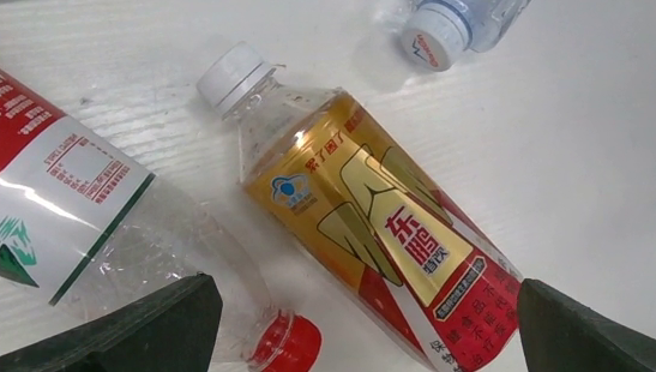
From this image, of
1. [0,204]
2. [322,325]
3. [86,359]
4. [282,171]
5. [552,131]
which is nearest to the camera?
[86,359]

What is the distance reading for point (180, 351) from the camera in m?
0.123

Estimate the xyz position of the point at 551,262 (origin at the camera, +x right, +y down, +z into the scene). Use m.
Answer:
(0.150, 0.051, 0.333)

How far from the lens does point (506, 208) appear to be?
0.321m

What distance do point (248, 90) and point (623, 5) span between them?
291 millimetres

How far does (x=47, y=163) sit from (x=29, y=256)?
0.103ft

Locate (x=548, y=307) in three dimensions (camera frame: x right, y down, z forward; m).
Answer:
(0.052, 0.028, 0.116)

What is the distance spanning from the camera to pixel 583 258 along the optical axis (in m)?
0.344

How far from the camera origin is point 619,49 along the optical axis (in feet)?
1.169

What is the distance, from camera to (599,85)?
35.0 centimetres

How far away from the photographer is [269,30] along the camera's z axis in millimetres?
272

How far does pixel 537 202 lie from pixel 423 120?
0.325 ft

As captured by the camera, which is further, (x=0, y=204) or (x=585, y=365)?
(x=0, y=204)

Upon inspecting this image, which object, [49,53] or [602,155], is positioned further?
[602,155]

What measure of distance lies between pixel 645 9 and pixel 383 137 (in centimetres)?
27.0

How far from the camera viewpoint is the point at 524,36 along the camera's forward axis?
1.074 ft

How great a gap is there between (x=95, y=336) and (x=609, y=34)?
0.375m

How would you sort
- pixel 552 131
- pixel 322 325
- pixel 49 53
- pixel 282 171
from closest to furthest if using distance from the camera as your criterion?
pixel 282 171 → pixel 49 53 → pixel 322 325 → pixel 552 131

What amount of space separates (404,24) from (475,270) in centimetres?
13.1

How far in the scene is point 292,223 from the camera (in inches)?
8.88

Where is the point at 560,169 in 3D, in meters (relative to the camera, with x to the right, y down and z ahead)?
(0.157, -0.011, 0.337)

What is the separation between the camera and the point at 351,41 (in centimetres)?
28.8

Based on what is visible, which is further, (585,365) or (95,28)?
(95,28)
